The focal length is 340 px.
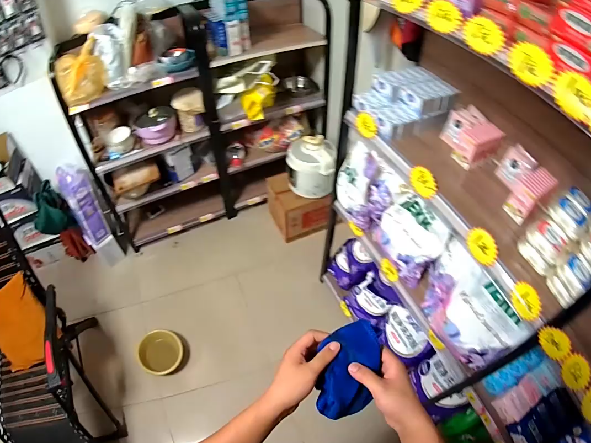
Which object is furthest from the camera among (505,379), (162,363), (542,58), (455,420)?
(162,363)

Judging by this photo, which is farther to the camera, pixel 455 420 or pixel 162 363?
pixel 162 363

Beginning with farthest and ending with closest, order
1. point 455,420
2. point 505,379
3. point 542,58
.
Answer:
point 455,420, point 505,379, point 542,58

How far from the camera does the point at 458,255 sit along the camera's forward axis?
0.935 m

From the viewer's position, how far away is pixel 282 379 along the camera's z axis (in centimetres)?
43.6

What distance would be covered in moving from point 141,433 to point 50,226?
1242mm

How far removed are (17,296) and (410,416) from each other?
4.985 feet

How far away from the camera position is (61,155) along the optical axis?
1438 millimetres

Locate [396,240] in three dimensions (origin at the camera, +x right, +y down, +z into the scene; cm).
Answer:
(34.7, 6.7, 112.0)

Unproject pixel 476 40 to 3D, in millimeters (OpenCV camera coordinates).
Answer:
(355, -331, 510)

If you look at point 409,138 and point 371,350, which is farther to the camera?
point 409,138

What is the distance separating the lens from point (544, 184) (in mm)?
715

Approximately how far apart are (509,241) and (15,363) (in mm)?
1965

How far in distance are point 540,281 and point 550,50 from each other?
50.8cm

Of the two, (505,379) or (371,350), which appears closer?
(371,350)

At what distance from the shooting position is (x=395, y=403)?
40.8cm

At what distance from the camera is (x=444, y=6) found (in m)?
0.546

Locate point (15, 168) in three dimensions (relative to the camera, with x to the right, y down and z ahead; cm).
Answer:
(-159.8, -26.8, 142.9)

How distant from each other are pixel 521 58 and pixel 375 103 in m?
0.577

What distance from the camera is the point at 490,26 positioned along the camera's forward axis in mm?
476

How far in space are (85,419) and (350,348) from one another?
1.294 meters

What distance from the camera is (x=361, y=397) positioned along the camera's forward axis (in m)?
0.467

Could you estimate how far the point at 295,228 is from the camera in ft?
6.710
